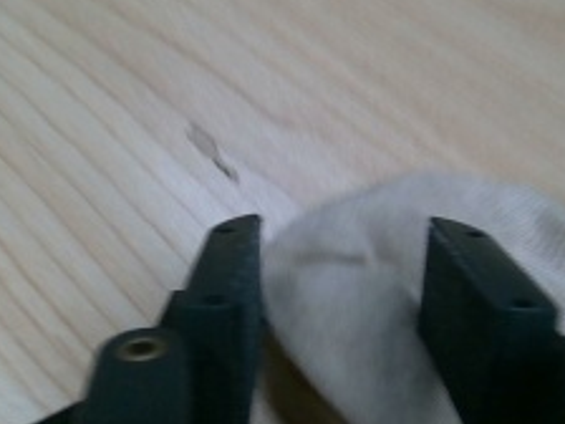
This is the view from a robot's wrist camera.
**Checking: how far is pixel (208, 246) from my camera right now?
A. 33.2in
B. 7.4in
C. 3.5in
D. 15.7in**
C. 3.5in

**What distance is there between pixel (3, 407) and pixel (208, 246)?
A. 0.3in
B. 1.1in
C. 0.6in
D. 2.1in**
D. 2.1in

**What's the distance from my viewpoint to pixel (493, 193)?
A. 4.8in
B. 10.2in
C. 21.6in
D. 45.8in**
A. 4.8in

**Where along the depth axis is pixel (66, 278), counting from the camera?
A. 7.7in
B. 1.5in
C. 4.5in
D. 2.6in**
C. 4.5in

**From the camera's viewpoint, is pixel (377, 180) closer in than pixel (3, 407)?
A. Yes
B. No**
B. No

